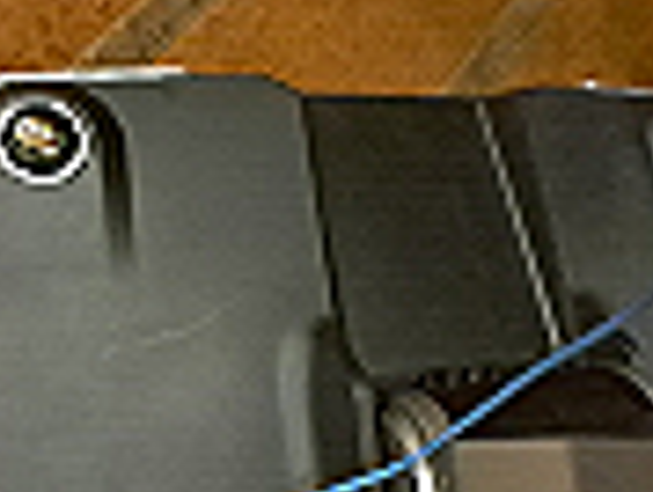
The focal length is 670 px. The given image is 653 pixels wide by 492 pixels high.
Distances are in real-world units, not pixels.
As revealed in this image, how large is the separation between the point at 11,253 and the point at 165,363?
0.353ft

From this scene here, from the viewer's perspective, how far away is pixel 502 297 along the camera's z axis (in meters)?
0.505

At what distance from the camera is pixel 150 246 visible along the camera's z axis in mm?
417

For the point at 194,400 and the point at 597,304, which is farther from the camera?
the point at 597,304

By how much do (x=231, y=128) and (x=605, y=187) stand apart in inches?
12.03

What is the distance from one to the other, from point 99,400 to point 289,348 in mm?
113

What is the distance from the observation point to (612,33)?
3.198 ft

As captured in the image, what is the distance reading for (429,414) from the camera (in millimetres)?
355

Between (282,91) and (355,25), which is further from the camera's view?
(355,25)

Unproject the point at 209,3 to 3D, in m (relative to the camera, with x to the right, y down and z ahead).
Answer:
(-0.133, -0.278, 0.792)

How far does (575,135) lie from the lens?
54.4cm

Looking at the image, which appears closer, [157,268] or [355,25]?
[157,268]

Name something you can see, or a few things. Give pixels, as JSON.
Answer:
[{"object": "thin blue cable", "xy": [524, 378]}]

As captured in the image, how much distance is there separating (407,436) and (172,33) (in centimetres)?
58.0

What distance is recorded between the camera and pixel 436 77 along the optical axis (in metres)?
0.867

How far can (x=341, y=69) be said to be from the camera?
0.825 metres

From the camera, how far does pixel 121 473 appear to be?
376 millimetres

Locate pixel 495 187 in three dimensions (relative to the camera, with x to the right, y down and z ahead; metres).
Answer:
(0.140, -0.048, 0.546)
